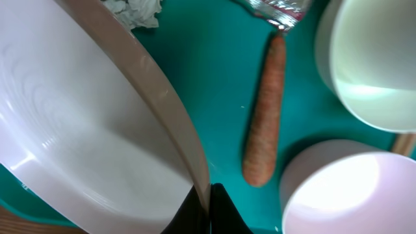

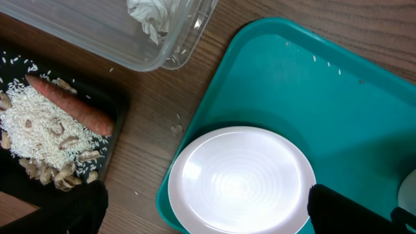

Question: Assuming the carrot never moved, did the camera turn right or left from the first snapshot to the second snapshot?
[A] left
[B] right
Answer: B

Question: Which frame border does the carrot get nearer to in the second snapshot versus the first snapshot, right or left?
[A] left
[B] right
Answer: A

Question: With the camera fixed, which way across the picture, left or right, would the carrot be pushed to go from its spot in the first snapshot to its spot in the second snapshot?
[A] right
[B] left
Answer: B

